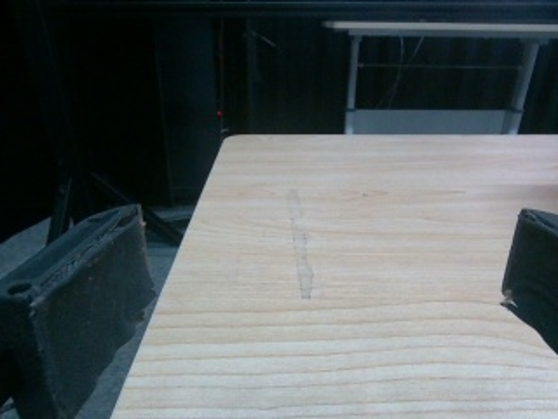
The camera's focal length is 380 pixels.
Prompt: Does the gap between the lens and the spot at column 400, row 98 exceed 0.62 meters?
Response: Yep.

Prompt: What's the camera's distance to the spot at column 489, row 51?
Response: Close to 1.17 meters.

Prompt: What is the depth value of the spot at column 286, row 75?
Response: 1.18 meters or so.

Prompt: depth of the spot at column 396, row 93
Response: Somewhere near 1.22 meters.

